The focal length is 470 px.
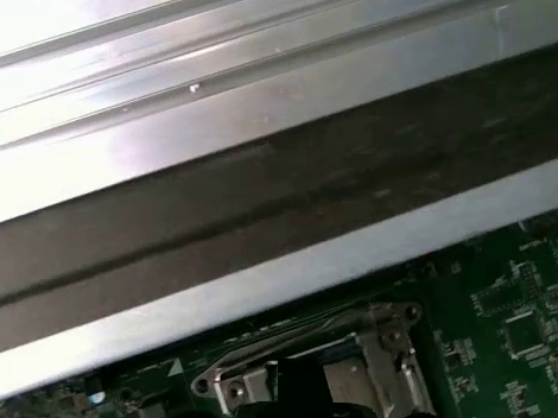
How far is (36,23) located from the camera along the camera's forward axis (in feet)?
0.71

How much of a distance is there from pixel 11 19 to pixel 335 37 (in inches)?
6.10

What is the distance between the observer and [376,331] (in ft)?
0.66

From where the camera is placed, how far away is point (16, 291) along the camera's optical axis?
50mm

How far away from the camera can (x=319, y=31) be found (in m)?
0.23

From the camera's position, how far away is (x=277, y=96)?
0.741 feet

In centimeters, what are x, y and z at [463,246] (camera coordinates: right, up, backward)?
(8.1, -1.6, -20.8)

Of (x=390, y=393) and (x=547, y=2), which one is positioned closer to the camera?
(x=390, y=393)

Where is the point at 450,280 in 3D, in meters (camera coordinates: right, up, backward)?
(0.075, -0.031, -0.208)

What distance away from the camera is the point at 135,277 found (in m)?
0.05

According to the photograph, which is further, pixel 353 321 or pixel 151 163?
pixel 151 163

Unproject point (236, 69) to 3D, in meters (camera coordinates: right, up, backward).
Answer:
(-0.020, 0.068, -0.225)

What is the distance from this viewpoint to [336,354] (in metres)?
0.20

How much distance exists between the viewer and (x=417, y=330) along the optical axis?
0.21m

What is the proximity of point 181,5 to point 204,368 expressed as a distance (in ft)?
0.55

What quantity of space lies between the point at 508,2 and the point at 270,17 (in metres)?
0.12

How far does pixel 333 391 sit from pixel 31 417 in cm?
12.6

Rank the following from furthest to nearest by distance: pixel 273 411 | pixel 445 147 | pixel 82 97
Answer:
pixel 82 97
pixel 273 411
pixel 445 147

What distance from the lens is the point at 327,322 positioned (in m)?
0.20

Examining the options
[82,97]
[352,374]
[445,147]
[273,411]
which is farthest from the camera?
[82,97]

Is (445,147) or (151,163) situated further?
(151,163)

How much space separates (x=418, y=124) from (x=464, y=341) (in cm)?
18.2

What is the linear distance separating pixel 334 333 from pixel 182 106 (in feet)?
0.41
